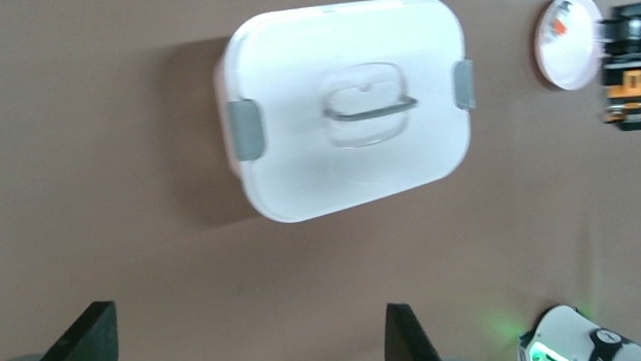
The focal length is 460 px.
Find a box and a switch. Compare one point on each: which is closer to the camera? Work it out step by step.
Box: at (299, 162), depth ~ 52.3 cm
Switch: at (632, 87), depth ~ 37.9 cm
Comparison: 37.9 < 52.3
Answer: switch
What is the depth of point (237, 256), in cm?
67.5
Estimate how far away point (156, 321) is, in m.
0.64
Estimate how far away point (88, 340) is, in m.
0.13
